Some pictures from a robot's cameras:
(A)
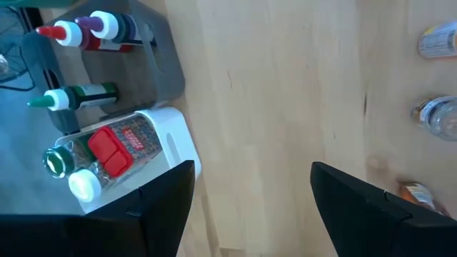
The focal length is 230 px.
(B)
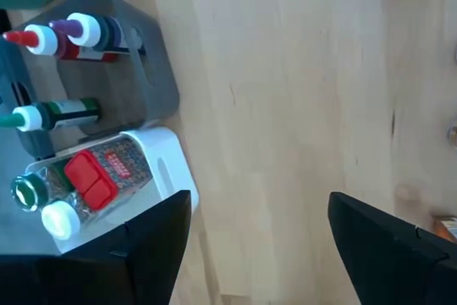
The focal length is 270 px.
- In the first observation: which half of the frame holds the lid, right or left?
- left
